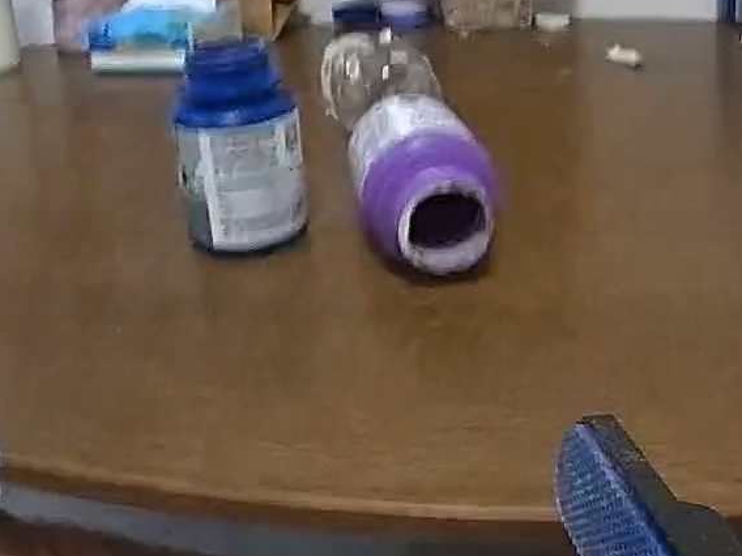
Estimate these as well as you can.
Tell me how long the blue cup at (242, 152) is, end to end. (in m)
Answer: 0.104 metres
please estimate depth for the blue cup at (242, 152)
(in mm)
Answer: 378 millimetres
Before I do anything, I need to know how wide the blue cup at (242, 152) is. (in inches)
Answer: 2.4 inches
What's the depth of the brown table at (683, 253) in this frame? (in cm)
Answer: 34.8 centimetres
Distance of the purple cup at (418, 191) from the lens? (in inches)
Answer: 13.4 inches
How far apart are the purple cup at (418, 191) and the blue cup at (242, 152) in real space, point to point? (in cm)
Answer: 8.8 centimetres
